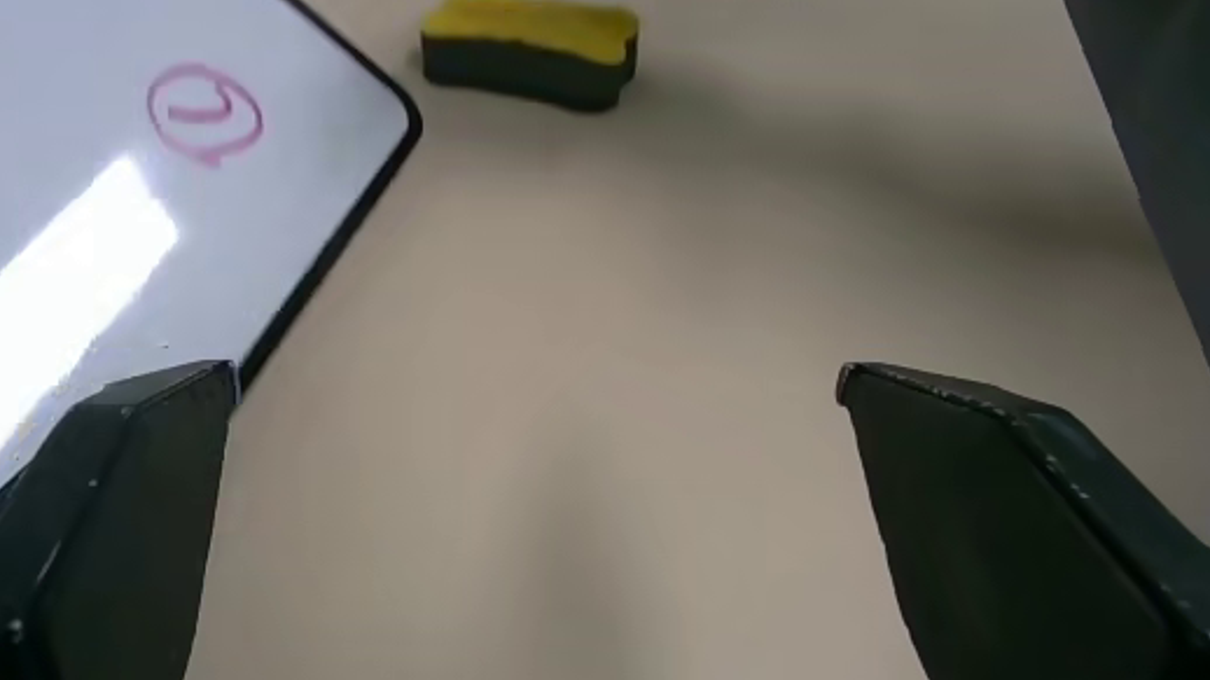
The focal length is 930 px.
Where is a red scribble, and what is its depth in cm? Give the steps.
Position in the image: (190, 78)
Edges: (150, 87), (257, 140)
Apparent size = √((257 − 150)² + (140 − 87)²) = 119 px
Actual size ≈ 2.7 cm
Distance = focal length × actual size ÷ apparent size = 930 × 2.7 ÷ 119 = 21.1 cm
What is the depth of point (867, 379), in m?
0.097
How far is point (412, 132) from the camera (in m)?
0.250
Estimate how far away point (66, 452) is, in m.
0.071
